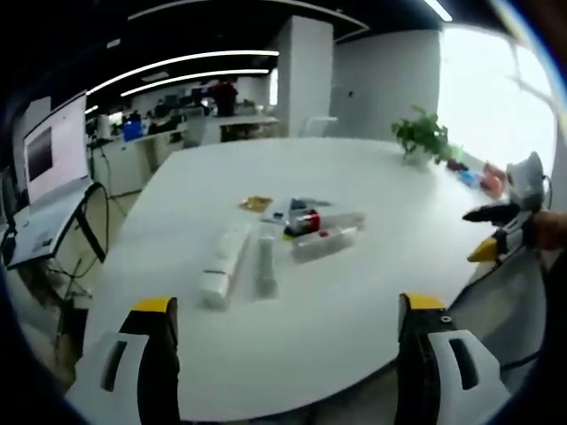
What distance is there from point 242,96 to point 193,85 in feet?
4.85

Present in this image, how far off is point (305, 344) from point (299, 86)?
307.8cm

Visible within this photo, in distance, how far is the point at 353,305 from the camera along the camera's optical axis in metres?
0.24

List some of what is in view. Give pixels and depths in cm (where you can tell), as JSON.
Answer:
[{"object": "red-capped bottle", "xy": [305, 221], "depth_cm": 34.8}, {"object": "laptop", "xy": [44, 181]}, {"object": "potted plant", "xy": [423, 135], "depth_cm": 74.5}, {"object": "large white round worktop", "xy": [354, 345], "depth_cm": 18.4}, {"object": "pale tube", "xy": [323, 243], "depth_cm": 31.3}]

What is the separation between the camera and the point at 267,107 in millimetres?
4326

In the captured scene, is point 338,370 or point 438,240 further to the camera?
point 438,240

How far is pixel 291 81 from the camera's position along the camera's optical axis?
2354 millimetres

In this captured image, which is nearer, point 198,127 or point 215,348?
point 215,348

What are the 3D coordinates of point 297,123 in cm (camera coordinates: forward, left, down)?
(277.7, -14.2, -141.1)

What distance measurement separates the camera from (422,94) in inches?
68.07

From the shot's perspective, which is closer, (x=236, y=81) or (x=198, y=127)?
(x=198, y=127)

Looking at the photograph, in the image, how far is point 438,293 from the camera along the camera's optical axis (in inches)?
9.12

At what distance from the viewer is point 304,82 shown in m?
2.43

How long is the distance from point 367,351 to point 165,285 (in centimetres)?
31.1

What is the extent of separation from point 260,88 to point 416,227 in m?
5.54

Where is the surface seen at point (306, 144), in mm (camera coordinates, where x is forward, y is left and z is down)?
(1005, -99, -376)

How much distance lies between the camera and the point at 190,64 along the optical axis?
3559mm

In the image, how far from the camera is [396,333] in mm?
189
